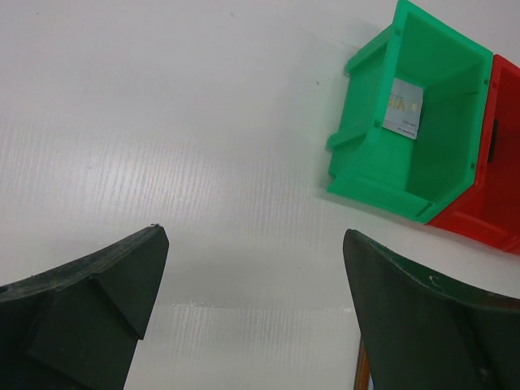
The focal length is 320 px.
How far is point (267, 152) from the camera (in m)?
0.31
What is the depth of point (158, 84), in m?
0.28
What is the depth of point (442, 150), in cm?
33.3
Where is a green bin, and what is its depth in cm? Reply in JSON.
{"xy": [407, 176], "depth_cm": 36.3}
